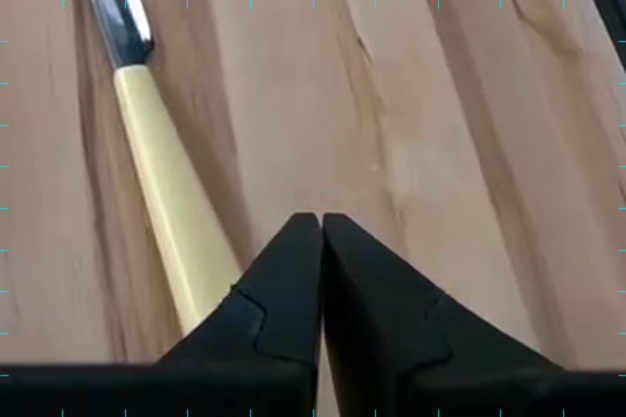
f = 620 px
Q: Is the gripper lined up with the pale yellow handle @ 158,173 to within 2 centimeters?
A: no
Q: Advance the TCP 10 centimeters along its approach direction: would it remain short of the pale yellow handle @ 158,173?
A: no
